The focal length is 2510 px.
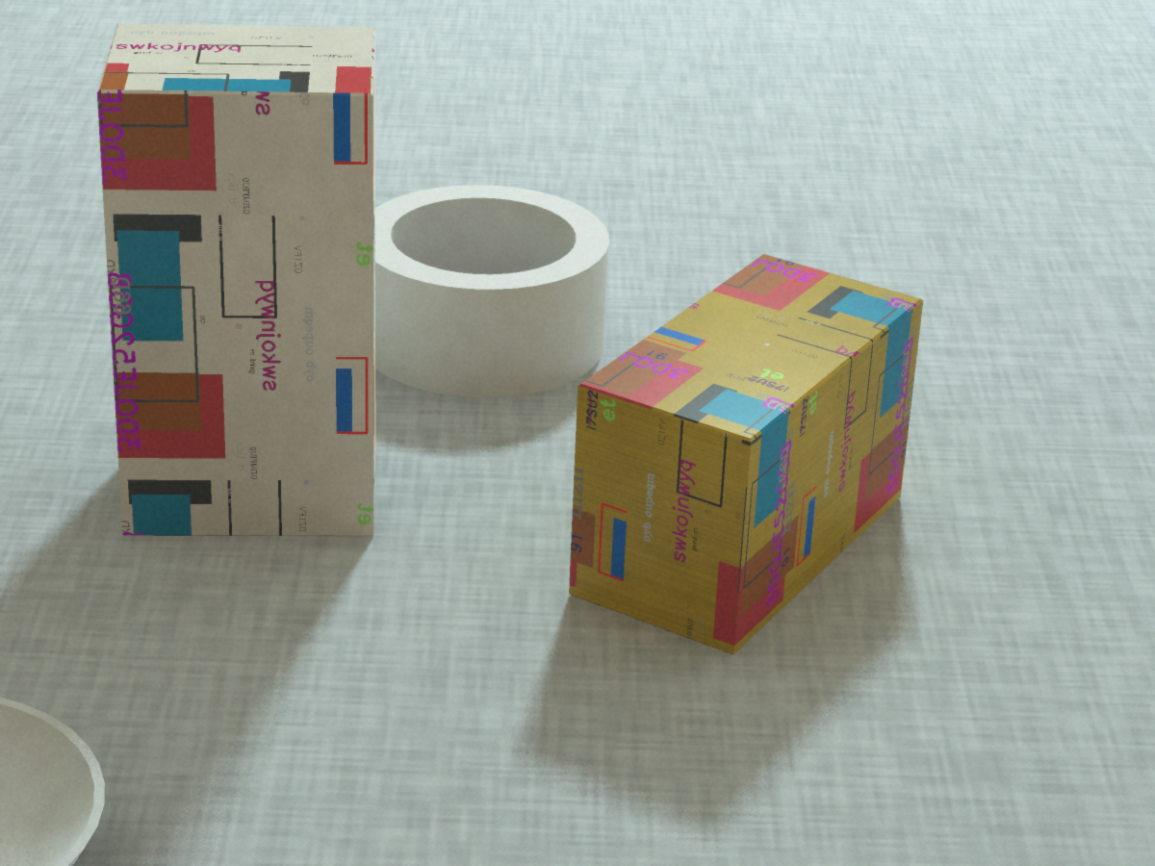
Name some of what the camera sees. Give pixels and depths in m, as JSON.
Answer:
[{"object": "box", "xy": [741, 449], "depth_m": 0.812}]

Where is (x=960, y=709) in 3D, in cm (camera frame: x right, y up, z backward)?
(12.6, -9.1, -82.6)

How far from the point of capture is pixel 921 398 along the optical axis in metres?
1.018

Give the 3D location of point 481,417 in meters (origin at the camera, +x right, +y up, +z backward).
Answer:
(-0.038, 0.006, -0.990)

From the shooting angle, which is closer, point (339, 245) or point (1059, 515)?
point (339, 245)

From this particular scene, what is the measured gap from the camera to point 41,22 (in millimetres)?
1366

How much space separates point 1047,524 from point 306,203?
0.302 meters

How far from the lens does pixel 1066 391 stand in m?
1.029

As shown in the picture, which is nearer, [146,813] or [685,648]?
[146,813]

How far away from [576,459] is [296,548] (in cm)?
11.5

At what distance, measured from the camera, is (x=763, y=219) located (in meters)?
1.170

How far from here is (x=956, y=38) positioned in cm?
139.8

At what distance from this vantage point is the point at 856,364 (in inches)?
34.16

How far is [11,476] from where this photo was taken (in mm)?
936

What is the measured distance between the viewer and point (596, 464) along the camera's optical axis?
847 millimetres

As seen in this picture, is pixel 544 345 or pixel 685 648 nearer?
pixel 685 648

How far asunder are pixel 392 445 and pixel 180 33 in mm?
186

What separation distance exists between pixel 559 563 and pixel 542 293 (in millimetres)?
138
